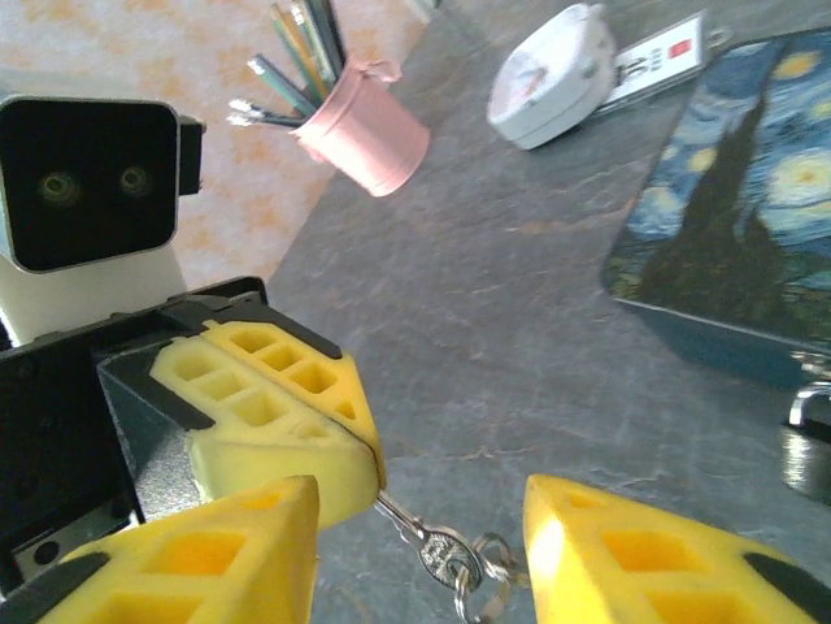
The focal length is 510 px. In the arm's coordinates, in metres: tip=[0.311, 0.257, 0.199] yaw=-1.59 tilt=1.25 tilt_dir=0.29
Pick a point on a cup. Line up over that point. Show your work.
Cup: at (370, 142)
Where the gripper would land: (731, 609)
Offset right in the image ≈ -0.162 m
Offset up in the image ≈ 0.402 m
Image right, in the arm's axes = (cos(yaw), sin(yaw)) = (cos(-1.59), sin(-1.59)) = (-0.019, -1.000)
Image up, in the arm's axes = (-sin(yaw), cos(yaw)) = (1.000, -0.019)
Move = offset right * image right + offset up * image up = -0.162 * (-0.019, -1.000) + 0.402 * (1.000, -0.019) = (0.405, 0.154) m
Goal = tip + move = (0.311, 0.257) + (0.405, 0.154) = (0.716, 0.411) m
Length of the move = sqrt(0.405^2 + 0.154^2) = 0.433 m
Lined up before moving (within 0.02 m)? 0.433 >= 0.02, so no
